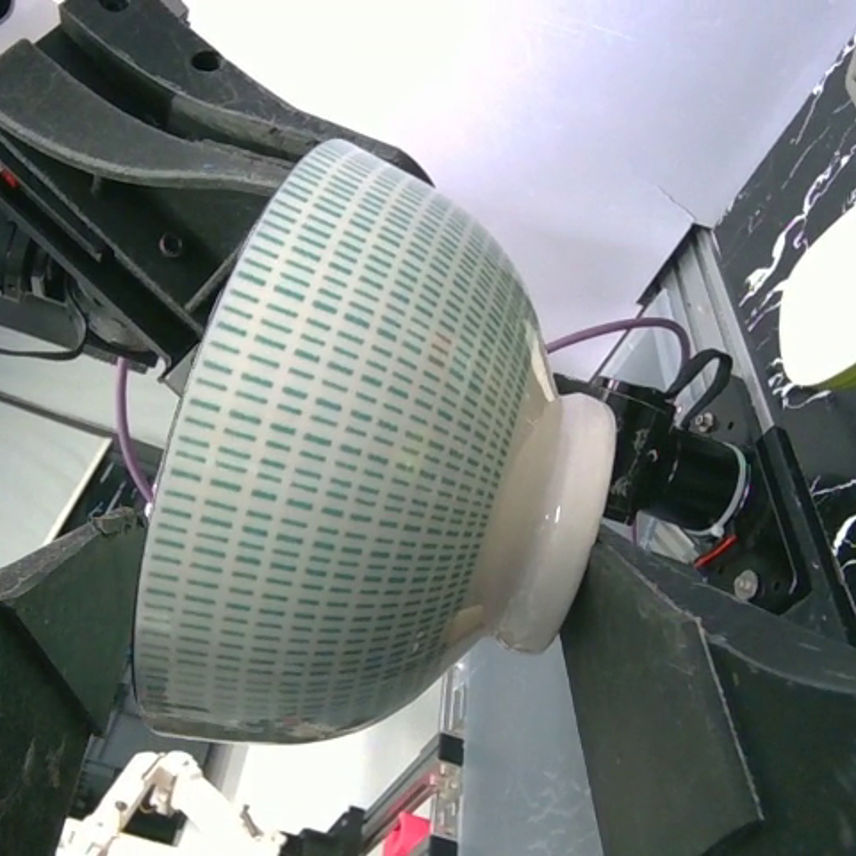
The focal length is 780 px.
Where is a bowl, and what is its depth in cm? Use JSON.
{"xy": [384, 477], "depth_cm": 10.4}
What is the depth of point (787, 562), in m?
0.44
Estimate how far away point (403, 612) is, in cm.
11.1
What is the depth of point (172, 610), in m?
0.10
